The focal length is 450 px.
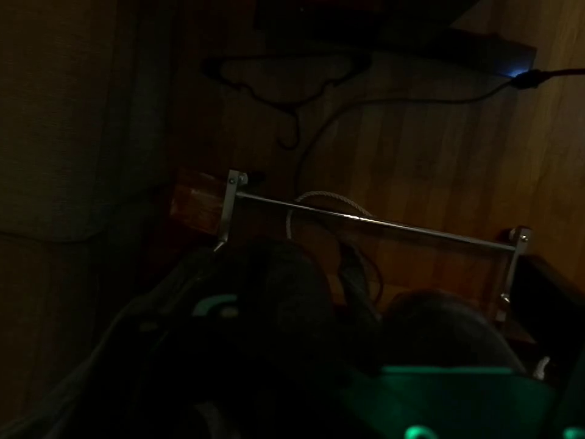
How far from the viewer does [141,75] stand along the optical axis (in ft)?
3.211

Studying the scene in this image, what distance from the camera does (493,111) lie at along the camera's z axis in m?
1.149

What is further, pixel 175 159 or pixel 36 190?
pixel 175 159

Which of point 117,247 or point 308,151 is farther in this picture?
point 308,151

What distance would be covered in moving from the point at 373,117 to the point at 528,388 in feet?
3.727

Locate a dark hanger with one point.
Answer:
(280, 105)

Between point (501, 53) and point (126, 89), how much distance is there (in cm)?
88.3

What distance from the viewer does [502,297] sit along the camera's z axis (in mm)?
1207

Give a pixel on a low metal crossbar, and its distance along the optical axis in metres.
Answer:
(378, 221), 1.209 metres

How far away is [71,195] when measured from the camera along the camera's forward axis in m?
0.800

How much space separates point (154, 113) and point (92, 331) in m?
0.516

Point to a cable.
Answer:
[415,100]

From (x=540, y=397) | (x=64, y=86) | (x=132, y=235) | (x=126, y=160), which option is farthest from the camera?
(x=132, y=235)

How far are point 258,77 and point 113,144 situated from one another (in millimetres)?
467

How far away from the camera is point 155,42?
1026 millimetres

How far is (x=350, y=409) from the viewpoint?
0.249 ft

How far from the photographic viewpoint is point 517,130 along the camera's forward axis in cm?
115.5

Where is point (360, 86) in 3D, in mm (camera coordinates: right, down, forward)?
(177, -346, 1159)

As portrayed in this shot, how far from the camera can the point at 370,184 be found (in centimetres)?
120.8

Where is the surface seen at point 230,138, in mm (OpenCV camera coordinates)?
(-168, -219, 1211)
